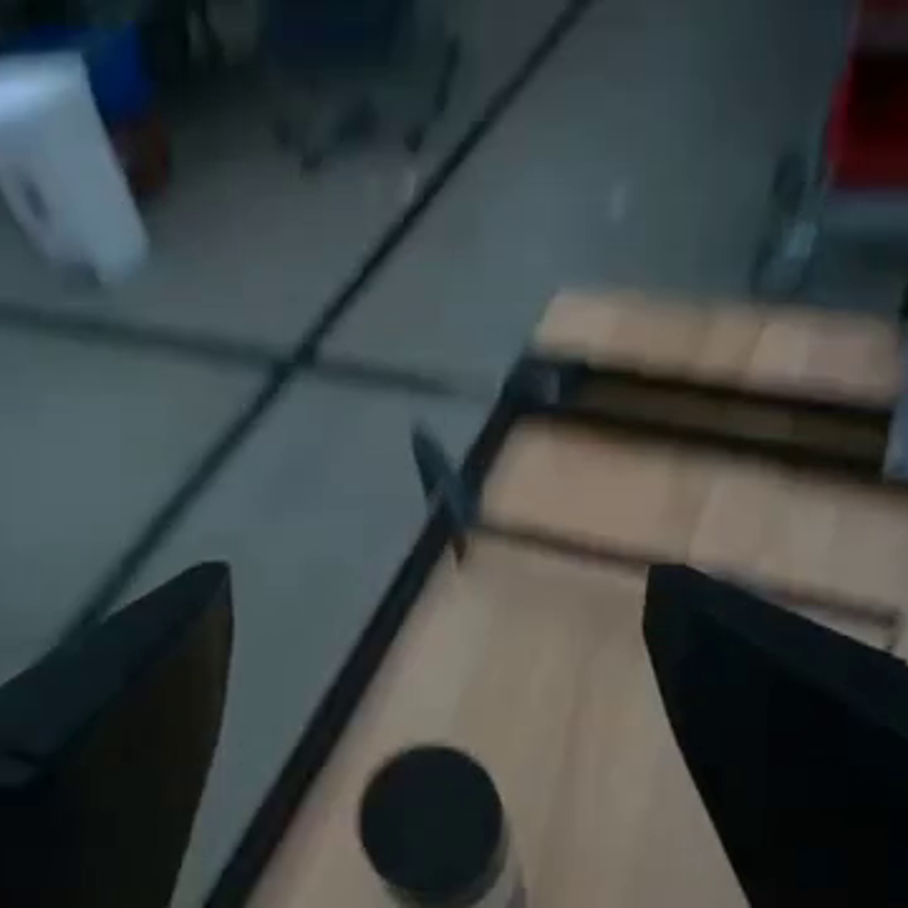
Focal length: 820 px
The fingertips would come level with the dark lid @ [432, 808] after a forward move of 9.8 cm.
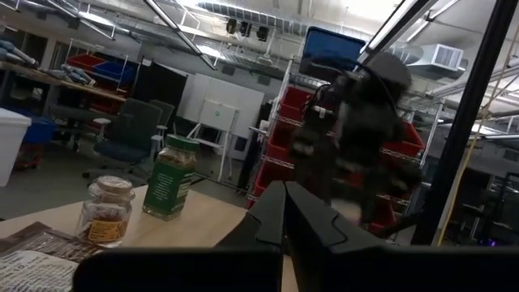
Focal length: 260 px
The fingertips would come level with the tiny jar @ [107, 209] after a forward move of 10.8 cm.
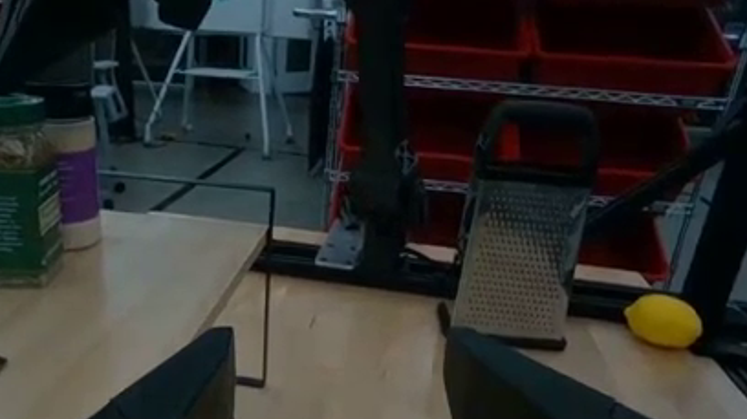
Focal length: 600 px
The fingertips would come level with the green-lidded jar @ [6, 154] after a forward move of 23.2 cm.
